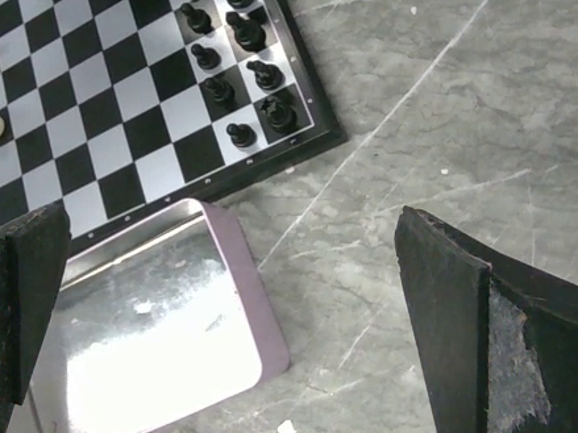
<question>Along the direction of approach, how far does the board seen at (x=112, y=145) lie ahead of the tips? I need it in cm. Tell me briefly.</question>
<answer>18.7 cm ahead.</answer>
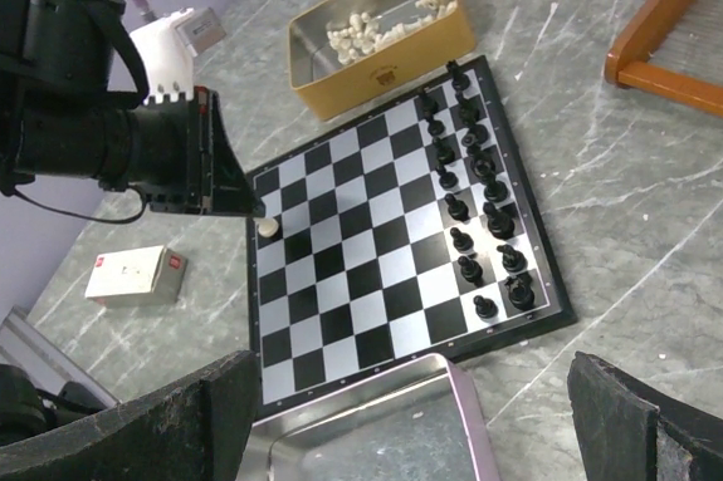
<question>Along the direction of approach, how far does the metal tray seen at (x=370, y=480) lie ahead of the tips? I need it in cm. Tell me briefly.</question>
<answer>7.9 cm ahead.</answer>
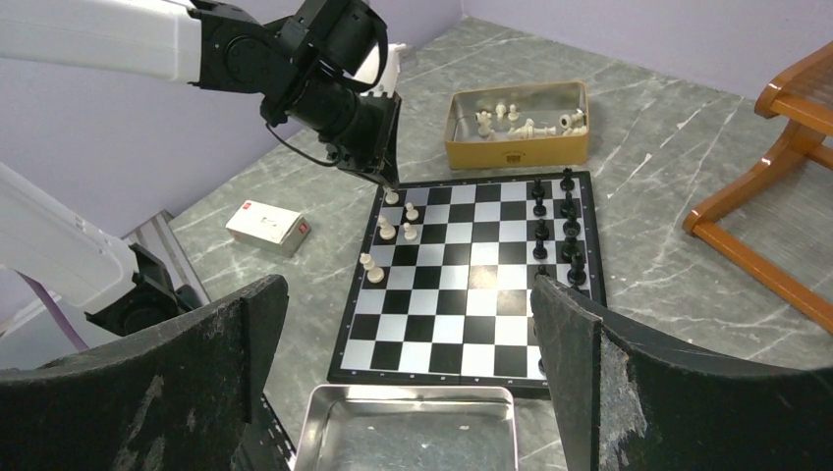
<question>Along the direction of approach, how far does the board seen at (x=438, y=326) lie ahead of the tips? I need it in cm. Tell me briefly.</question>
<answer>13.5 cm ahead.</answer>
